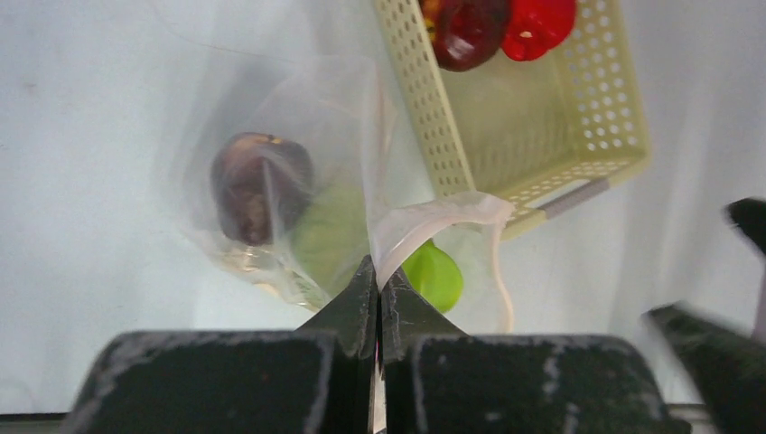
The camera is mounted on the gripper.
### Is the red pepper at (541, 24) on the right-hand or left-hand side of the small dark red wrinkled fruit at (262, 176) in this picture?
Right

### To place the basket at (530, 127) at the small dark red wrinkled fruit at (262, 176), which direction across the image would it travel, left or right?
Left

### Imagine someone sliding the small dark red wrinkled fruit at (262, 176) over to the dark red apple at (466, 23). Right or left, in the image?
Right

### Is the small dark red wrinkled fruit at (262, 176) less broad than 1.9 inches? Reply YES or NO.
NO

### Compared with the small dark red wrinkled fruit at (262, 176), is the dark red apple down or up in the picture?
Up

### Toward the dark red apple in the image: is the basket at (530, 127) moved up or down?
Up

